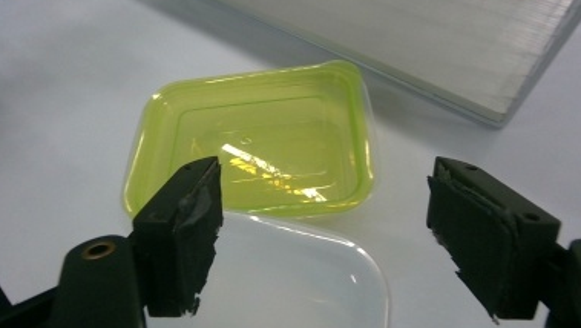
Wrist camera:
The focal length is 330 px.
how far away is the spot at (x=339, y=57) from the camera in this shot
305 millimetres.
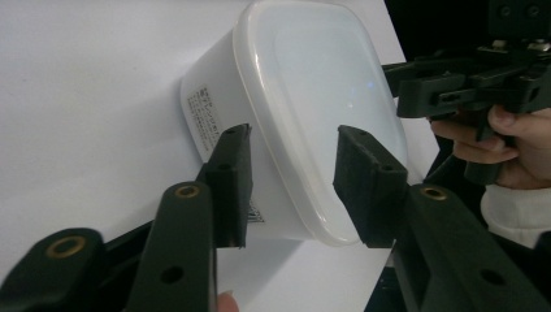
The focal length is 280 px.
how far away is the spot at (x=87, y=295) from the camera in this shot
51 millimetres.
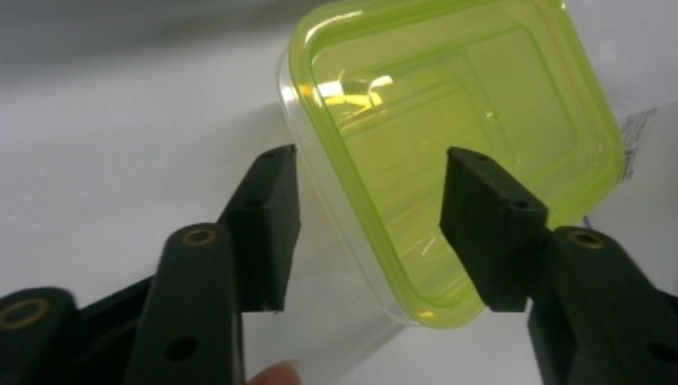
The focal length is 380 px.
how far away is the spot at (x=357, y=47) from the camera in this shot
169 millimetres.
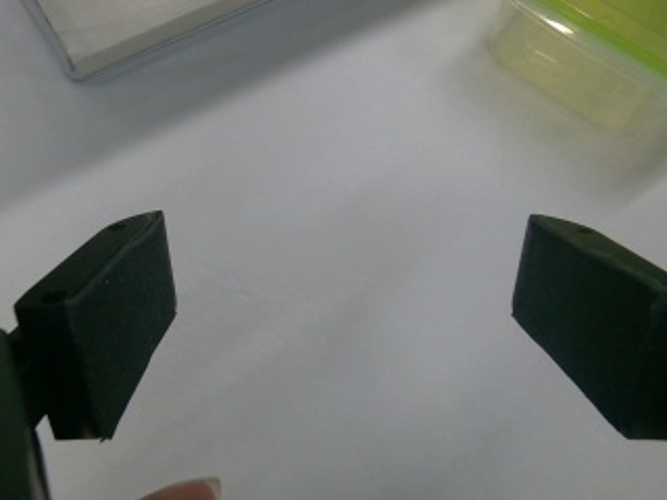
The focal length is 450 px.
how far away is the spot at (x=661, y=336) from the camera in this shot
74 millimetres.
